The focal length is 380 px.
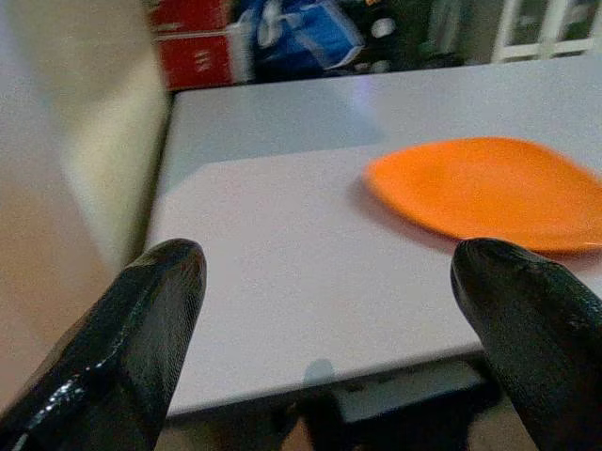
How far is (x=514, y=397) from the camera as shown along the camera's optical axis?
7.9 cm

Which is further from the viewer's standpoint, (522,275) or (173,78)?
(173,78)

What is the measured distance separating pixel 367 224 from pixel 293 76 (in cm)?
69.3

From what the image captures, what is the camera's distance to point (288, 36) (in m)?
0.86

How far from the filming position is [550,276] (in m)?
0.07

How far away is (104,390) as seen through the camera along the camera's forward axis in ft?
0.18

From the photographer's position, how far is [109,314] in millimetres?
63

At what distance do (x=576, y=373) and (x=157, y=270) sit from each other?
0.07 metres

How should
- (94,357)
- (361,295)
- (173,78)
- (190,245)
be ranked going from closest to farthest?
(94,357) < (190,245) < (361,295) < (173,78)

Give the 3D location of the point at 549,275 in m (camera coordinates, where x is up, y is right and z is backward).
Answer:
(-0.010, 0.046, -0.071)

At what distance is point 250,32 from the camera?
2.751ft

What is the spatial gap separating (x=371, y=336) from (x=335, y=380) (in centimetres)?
3.5

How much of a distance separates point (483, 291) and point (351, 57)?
3.121 ft

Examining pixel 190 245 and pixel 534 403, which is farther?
pixel 190 245

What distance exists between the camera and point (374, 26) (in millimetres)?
1085

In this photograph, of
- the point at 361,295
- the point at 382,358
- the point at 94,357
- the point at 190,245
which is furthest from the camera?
the point at 361,295

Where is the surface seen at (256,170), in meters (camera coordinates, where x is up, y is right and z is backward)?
(0.059, -0.051, -0.436)

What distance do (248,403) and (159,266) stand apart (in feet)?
0.47

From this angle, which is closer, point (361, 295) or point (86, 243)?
point (361, 295)

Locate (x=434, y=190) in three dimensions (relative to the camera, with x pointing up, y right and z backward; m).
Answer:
(0.031, 0.128, -0.368)

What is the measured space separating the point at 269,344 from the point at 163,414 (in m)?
0.15

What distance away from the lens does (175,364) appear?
0.08 m

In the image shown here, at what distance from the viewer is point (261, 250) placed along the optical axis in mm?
301
